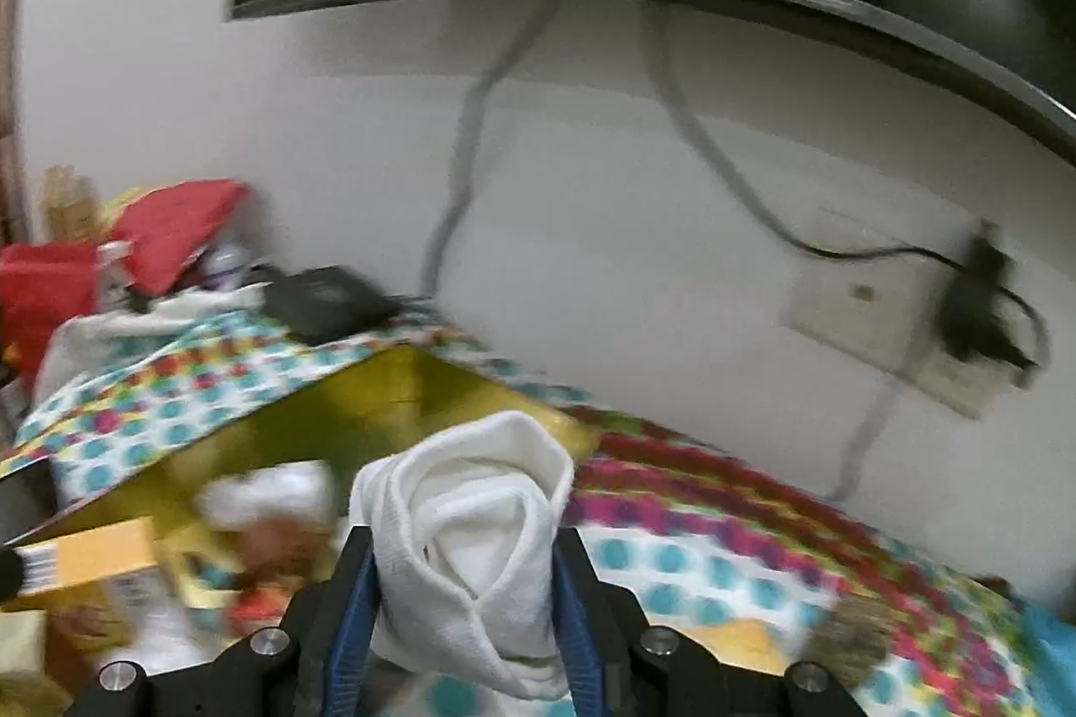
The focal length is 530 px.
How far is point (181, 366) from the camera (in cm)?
39.9
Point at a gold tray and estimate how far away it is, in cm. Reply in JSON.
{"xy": [398, 377], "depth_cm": 36.0}
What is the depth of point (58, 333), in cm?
40.2
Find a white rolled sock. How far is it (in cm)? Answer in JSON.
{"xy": [474, 538], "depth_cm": 8.9}
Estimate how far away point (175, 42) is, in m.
0.477
